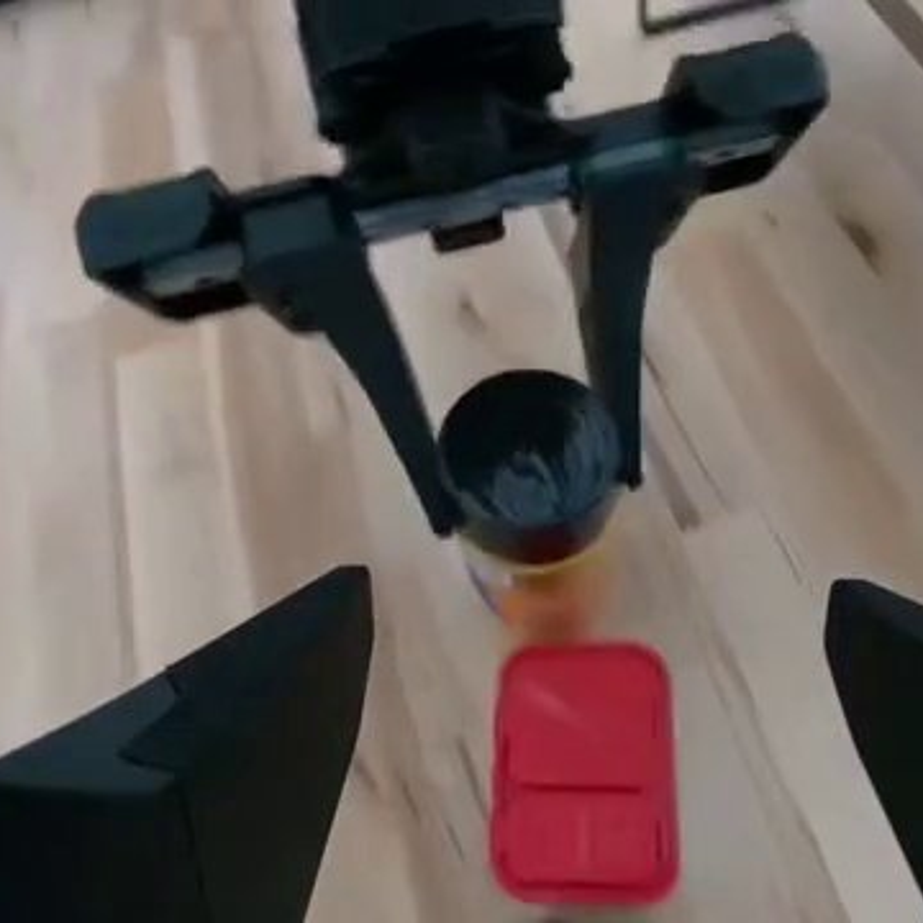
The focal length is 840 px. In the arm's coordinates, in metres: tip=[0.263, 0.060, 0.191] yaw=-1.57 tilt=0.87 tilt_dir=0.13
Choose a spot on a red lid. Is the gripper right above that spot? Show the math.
Red lid: pixel (583, 821)
Going straight down, the gripper lands at: (638, 766)
Offset right in the image: about -0.014 m
Offset up in the image: about -0.013 m
Image right, in the arm's axes = (cos(yaw), sin(yaw)) = (cos(-1.57), sin(-1.57)) = (0.001, -1.000)
Image up, in the arm's axes = (-sin(yaw), cos(yaw)) = (1.000, 0.001)
Move = offset right * image right + offset up * image up = -0.014 * (0.001, -1.000) + (-0.013) * (1.000, 0.001) = (-0.013, 0.014) m
Goal = tip + move = (0.263, 0.060) + (-0.013, 0.014) = (0.250, 0.074) m
Distance to move = sqrt((-0.013)^2 + 0.014^2) = 0.019 m
Lined up (within 0.02 m)? 0.019 < 0.02, so yes
